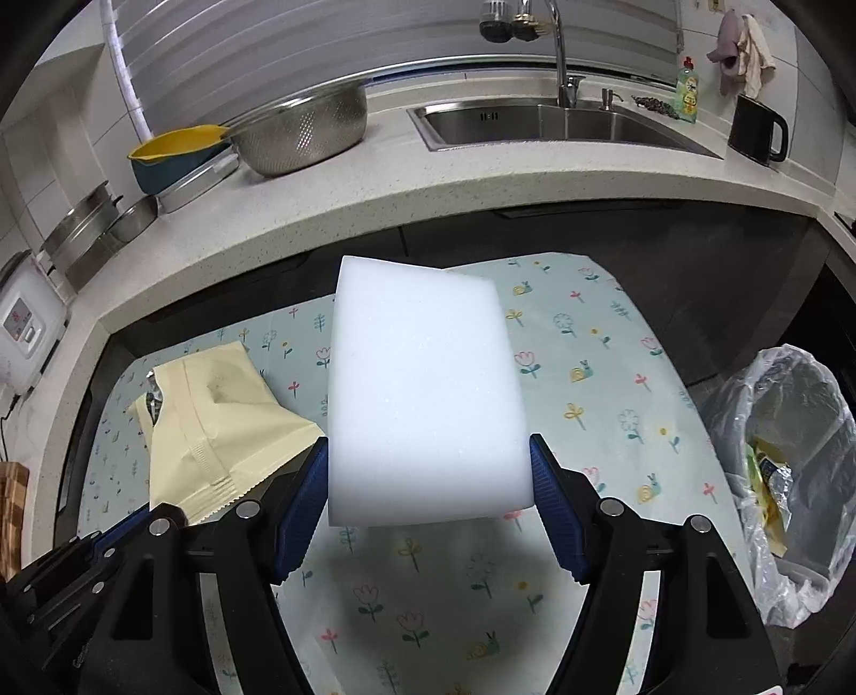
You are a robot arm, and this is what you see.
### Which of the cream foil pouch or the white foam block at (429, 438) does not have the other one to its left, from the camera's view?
the cream foil pouch

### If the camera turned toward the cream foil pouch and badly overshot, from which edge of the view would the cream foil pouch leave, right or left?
right

